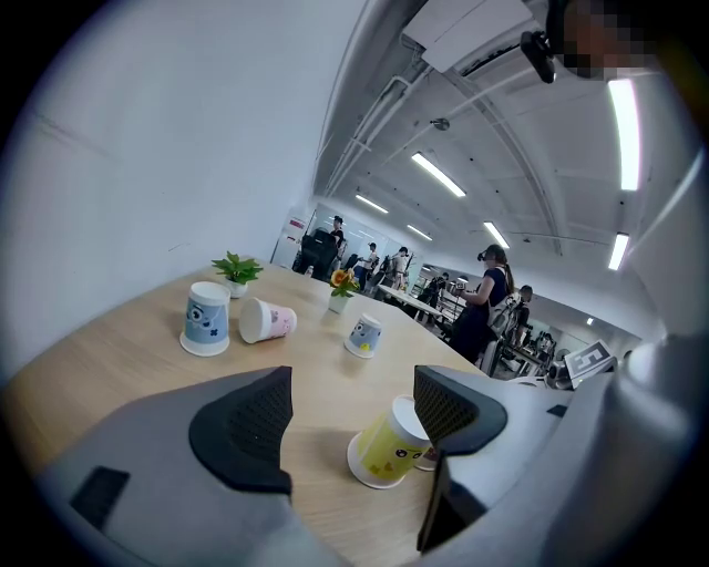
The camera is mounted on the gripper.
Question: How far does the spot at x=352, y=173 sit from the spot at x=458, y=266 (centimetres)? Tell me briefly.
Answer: From the spot at x=458, y=266 to the spot at x=352, y=173 it is 434.3 centimetres.

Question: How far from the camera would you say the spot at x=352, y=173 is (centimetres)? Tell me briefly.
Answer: The camera sees the spot at x=352, y=173 at a depth of 456.5 centimetres.

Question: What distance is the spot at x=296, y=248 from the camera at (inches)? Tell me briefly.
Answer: The spot at x=296, y=248 appears at a camera distance of 85.6 inches.

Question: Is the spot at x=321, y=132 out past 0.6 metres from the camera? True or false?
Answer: true

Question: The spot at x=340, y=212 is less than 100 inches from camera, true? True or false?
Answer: false

